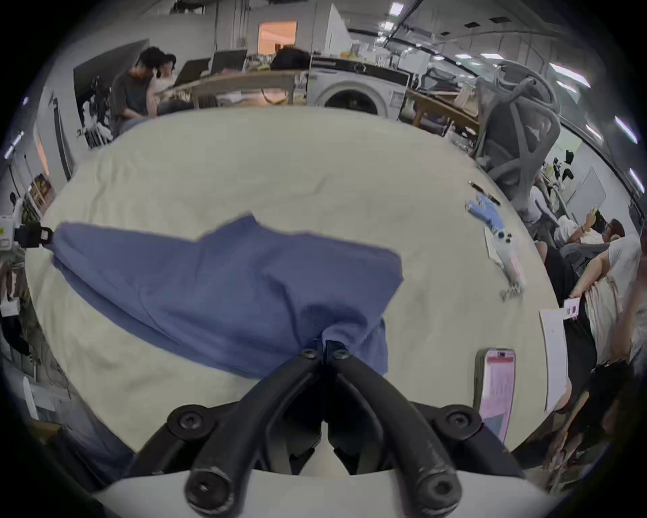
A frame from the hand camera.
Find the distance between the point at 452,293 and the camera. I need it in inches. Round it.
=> About 8 inches
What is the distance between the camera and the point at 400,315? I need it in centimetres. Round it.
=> About 19 centimetres
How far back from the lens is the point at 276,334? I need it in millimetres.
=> About 135 millimetres
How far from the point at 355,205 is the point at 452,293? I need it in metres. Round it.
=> About 0.18 metres
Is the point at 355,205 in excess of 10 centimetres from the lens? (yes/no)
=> Yes
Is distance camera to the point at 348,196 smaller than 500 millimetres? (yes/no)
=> Yes
